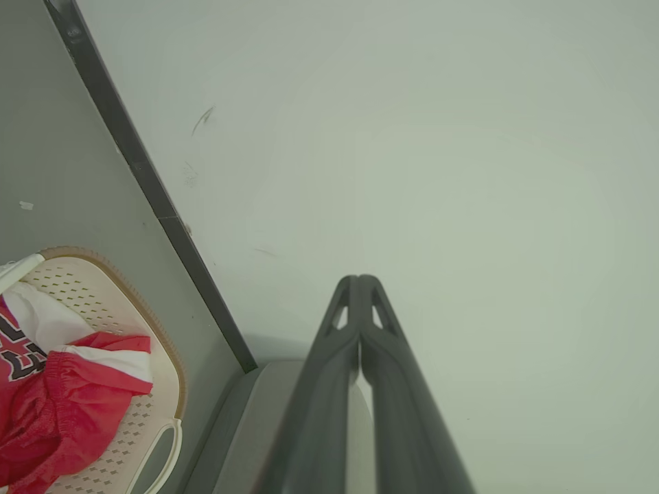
How far would I have to move to get from the point at <31, 154> to the point at <112, 381> in a straight line (m)? 0.322 m
What depth would a depth sensor at the camera report for the point at <418, 60> (m)? 0.438 m
how much behind the point at <112, 381> is the point at <292, 284>
(in m) 0.305 m
